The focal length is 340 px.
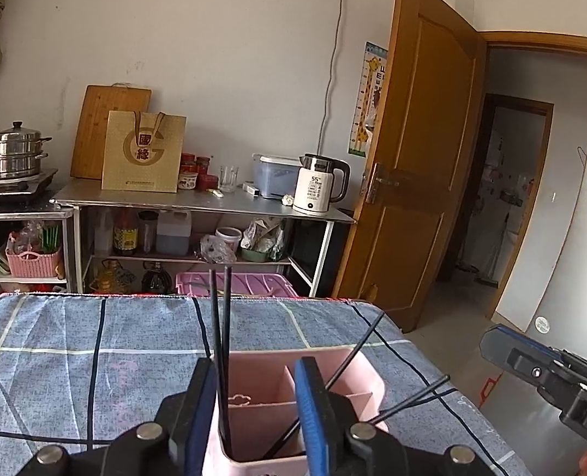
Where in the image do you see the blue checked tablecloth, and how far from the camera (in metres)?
[68, 386], 0.312 metres

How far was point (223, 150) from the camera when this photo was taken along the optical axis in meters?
1.562

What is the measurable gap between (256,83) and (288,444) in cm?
158.6

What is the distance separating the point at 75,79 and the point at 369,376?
1614 mm

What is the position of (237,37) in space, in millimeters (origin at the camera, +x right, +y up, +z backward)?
(-235, 984, -1403)

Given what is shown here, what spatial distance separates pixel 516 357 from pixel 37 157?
145.4 cm

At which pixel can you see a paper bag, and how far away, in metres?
(144, 152), 1.182 metres

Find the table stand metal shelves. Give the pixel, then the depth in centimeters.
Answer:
(204, 201), 126.6 centimeters

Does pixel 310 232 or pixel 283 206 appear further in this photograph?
pixel 310 232

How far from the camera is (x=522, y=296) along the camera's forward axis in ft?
7.830

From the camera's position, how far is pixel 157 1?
119.2 cm

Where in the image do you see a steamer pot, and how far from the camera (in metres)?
(16, 152), 0.908 metres

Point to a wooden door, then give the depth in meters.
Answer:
(412, 152), 1.483 meters

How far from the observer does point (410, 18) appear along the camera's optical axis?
122.2cm

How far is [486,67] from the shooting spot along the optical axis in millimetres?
1576

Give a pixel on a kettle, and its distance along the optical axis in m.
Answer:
(316, 184), 1.318 m

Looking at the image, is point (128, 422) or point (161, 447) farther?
point (128, 422)

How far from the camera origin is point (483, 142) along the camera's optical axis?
289.4 cm

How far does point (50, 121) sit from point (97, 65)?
335mm

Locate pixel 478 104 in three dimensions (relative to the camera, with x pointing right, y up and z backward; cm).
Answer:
(109.1, 80.5, -163.6)

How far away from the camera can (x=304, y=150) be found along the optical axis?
68.05 inches

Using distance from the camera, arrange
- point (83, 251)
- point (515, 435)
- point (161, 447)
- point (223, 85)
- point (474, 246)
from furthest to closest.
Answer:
point (474, 246) > point (223, 85) > point (83, 251) > point (515, 435) > point (161, 447)

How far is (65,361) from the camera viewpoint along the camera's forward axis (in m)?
0.350
